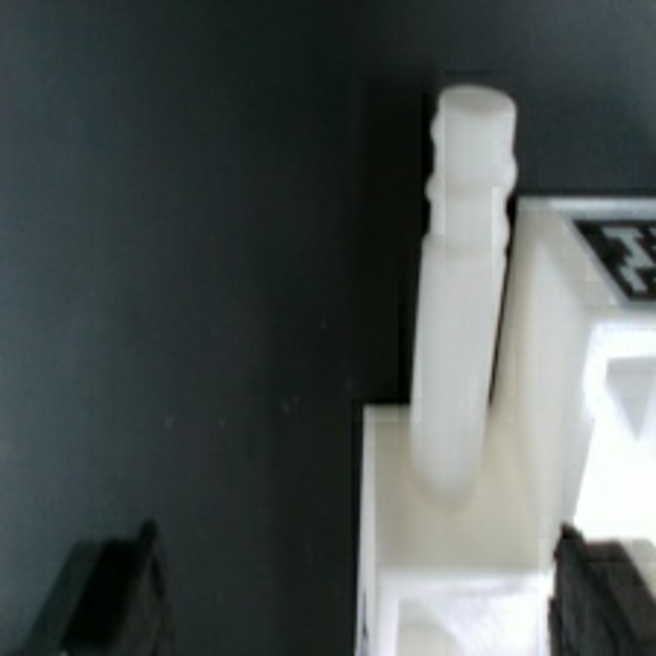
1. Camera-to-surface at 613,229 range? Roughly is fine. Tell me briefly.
11cm or so.
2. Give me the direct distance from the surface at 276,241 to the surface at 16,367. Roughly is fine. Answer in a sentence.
They're about 8cm apart.
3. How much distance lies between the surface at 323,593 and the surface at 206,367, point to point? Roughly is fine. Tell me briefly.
Roughly 7cm in a straight line.
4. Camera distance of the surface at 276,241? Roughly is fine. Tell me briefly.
12cm from the camera.
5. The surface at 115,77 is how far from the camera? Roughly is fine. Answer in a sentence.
The depth is 10cm.
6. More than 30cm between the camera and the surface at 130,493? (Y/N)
N
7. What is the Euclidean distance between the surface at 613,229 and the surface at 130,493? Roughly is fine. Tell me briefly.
Just about 14cm.
